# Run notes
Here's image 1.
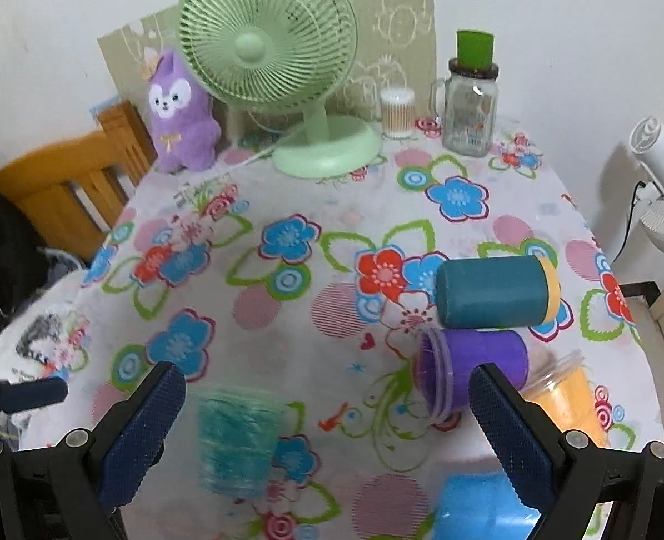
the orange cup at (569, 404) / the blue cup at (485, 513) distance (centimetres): 9.6
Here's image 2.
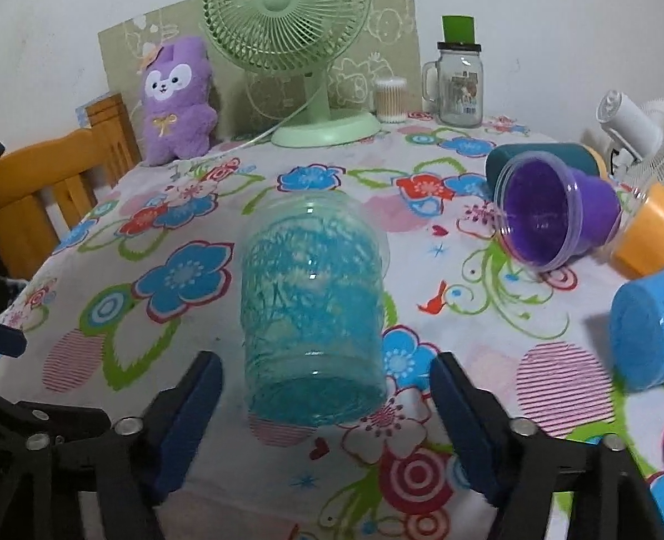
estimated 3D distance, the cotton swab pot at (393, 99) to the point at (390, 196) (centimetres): 30.4
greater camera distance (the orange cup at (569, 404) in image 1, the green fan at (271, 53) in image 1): green fan
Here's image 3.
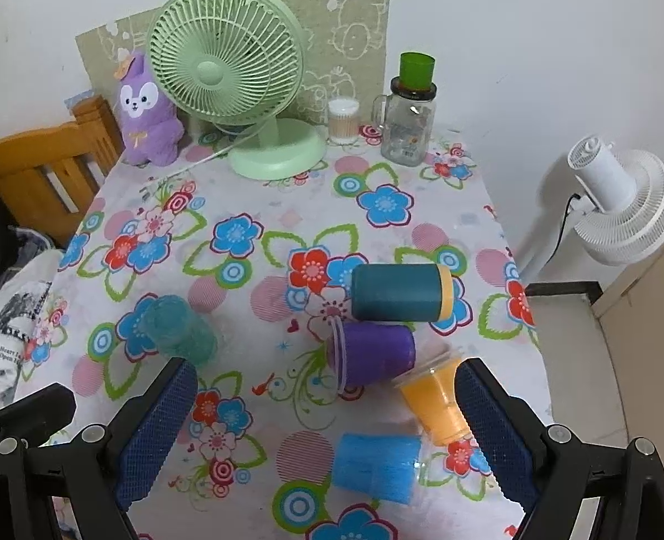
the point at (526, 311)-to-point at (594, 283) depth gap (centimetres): 78.3
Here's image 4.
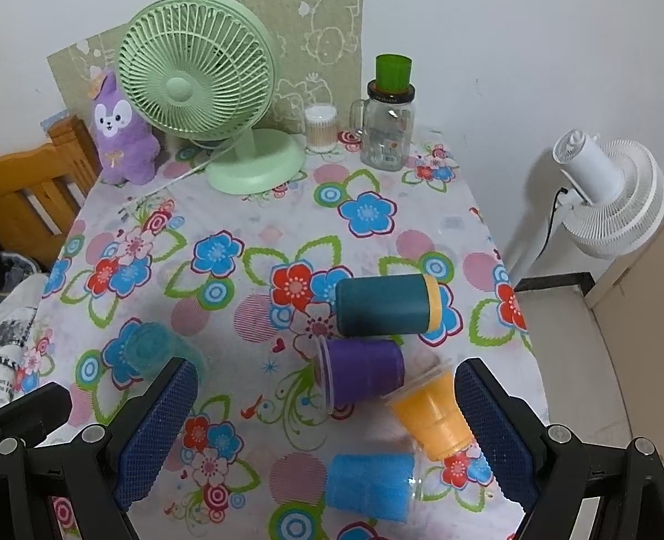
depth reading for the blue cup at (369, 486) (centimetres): 23.3
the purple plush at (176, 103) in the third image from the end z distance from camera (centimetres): 45.6
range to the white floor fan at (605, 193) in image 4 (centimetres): 52.2
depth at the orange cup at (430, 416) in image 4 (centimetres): 27.6
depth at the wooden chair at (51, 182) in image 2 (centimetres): 53.3
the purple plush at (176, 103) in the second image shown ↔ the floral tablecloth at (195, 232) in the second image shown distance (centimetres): 30.5
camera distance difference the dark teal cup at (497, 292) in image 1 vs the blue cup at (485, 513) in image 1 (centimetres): 11.0
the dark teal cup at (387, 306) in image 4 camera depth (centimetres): 34.4
